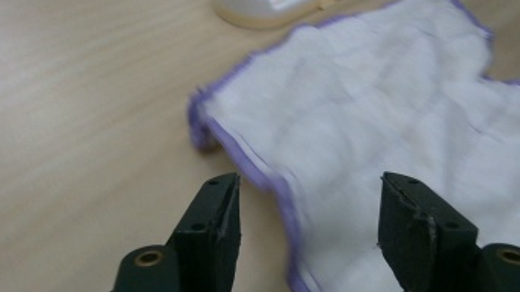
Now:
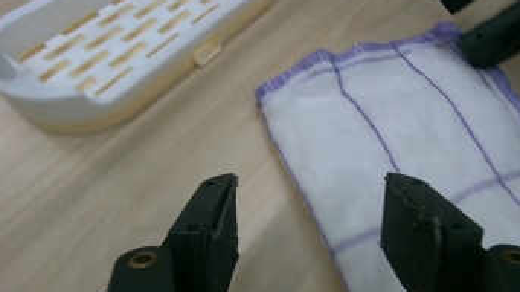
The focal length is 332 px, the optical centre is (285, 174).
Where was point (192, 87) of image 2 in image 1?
[317, 18]
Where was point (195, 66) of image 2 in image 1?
[319, 8]
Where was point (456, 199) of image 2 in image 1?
[484, 95]
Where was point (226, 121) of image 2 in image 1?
[339, 38]
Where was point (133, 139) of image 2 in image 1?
[283, 36]
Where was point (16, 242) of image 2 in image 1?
[220, 70]
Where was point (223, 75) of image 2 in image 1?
[336, 16]
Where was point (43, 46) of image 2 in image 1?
out of view
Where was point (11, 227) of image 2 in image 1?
[217, 63]
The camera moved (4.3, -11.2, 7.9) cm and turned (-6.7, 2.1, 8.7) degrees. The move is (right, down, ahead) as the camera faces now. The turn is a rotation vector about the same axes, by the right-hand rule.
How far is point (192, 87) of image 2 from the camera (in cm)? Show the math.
Match in image 1: (317, 18)
Lens distortion: small
Corrected for the turn = (317, 18) rotated by (6.7, -2.1, -8.7) degrees = (278, -34)
Disparity in y = -34 − 87 = -121 px
Pixels from centre = -34 − 174 = -208 px
Depth = (focal length × move down − pixels from centre × move ahead) ÷ disparity = (332 × (-11.2) − (-208) × 7.9) ÷ (-121) = (-3718.4 − (-1643.2)) ÷ (-121) = -2075.2 ÷ (-121) = 17.2 cm
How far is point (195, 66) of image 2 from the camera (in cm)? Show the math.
Match in image 1: (319, 8)
Lens distortion: small
Corrected for the turn = (319, 8) rotated by (6.7, -2.1, -8.7) degrees = (278, -46)
Disparity in y = -46 − 66 = -112 px
Pixels from centre = -46 − 174 = -220 px
Depth = (focal length × move down − pixels from centre × move ahead) ÷ disparity = (332 × (-11.2) − (-220) × 7.9) ÷ (-112) = (-3718.4 − (-1738)) ÷ (-112) = -1980.4 ÷ (-112) = 17.7 cm
